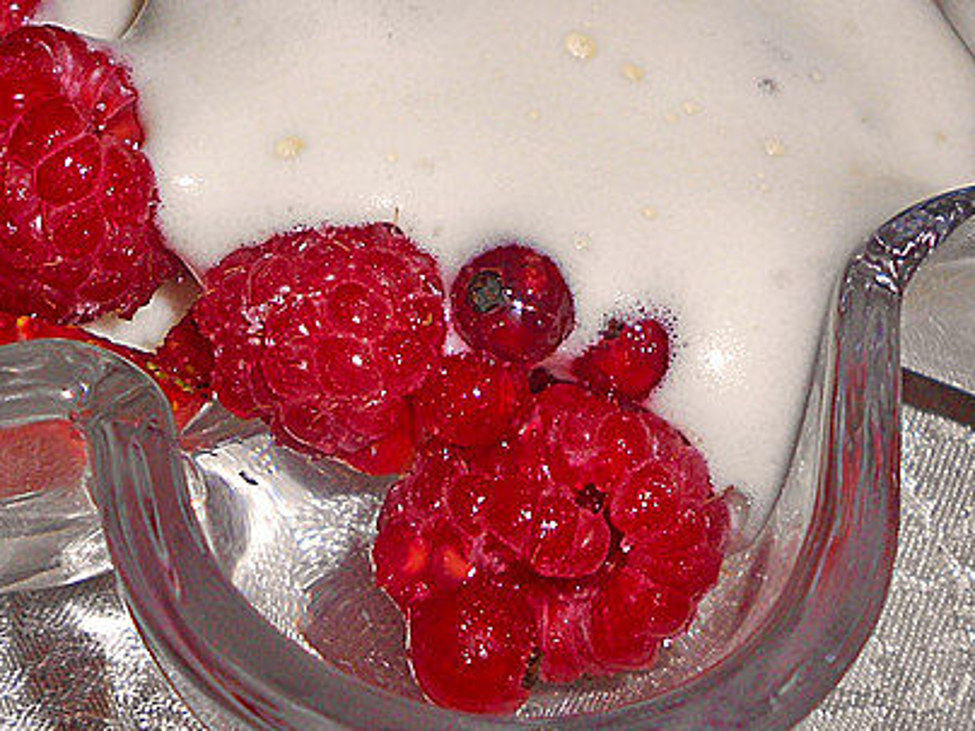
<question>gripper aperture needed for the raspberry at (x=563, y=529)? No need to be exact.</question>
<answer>Close to 0.02 m.</answer>
